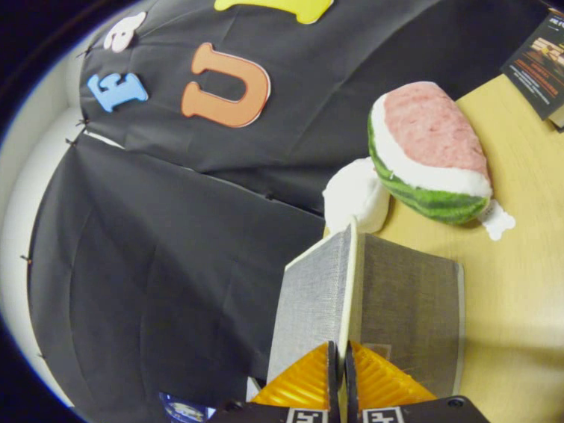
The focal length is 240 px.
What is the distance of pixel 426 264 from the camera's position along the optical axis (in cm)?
19.2

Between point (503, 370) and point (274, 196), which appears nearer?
point (503, 370)

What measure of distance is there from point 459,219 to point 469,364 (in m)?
0.203

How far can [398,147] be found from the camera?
25.9 centimetres

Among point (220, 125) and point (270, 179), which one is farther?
point (270, 179)

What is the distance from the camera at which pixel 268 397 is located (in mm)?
70

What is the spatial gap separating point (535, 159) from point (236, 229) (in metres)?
0.982

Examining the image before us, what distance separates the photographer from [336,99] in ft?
1.879

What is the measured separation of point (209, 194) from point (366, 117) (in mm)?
708

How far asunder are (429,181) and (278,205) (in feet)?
2.729

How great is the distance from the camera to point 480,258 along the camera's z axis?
0.696ft

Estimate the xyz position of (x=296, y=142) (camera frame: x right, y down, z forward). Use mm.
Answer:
(38, -257, 756)

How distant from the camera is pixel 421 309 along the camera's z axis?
166mm

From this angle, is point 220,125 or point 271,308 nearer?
point 220,125

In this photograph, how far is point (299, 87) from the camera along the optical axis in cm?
57.5

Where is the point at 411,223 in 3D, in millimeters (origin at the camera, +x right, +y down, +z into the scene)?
(217, 21, 366)

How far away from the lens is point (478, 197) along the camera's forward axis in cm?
18.3
